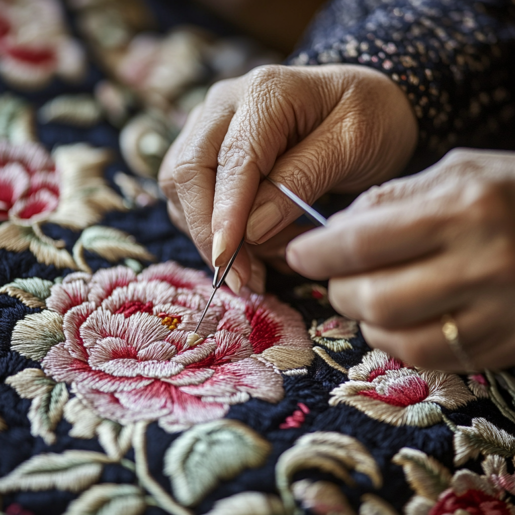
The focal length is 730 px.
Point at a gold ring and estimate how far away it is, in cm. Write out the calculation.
Location: (455, 342)
Edge pixels: (443, 315), (469, 371)
Apparent size = √((469 − 443)² + (371 − 315)²) = 62 px
Real size ≈ 1.9 cm
Distance from the camera = focal length × real size / apparent size = 730 × 1.9 / 62 = 22.4 cm
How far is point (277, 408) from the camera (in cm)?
24.4
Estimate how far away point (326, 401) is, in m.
0.25
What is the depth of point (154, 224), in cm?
32.3
